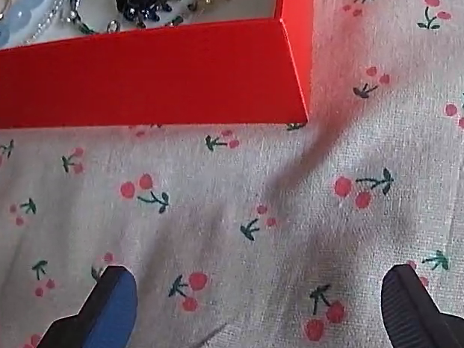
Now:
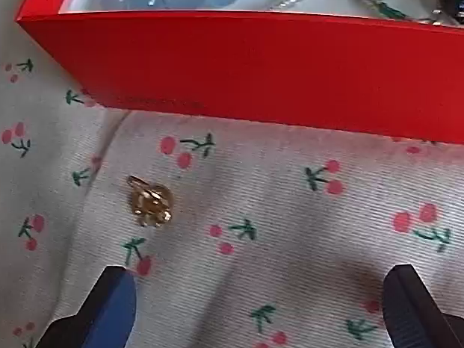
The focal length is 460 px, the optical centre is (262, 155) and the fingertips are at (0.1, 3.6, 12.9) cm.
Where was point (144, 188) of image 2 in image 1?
out of view
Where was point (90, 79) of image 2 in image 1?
out of view
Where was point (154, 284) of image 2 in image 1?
out of view
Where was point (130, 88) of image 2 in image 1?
out of view
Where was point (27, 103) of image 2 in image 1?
out of view
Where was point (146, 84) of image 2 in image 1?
out of view
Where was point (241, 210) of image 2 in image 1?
[27, 192]
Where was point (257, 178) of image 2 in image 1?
[36, 167]
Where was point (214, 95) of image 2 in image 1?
[9, 111]
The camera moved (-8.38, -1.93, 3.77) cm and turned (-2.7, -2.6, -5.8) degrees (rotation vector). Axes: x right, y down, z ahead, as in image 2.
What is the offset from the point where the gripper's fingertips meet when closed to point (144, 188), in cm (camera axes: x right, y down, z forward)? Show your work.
Same point in image 1: out of view, so can't triangulate
Depth by eye ~ 14.9 cm
Right of the camera = (x - centre x) * depth / focal length = (144 - 262) * 14.9 / 460 = -3.8 cm
Down from the camera = (y - centre y) * depth / focal length = (188 - 155) * 14.9 / 460 = 1.1 cm
Offset = (right, down, depth) - fingertips = (-3.8, 1.1, 14.9) - (0.1, 3.6, 12.9) = (-3.9, -2.5, 2.0) cm
If I closed now, would that point be between the fingertips? no
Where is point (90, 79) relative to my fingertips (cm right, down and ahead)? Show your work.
Same point in image 1: out of view, so can't triangulate
Depth by eye ~ 14.5 cm
Right of the camera ~ -5.8 cm
Down from the camera ~ -2.6 cm
Offset = (right, down, depth) - fingertips = (-5.8, -2.6, 14.5) - (0.1, 3.6, 12.9) = (-5.9, -6.2, 1.6) cm
If I closed now, would that point be between the fingertips? no
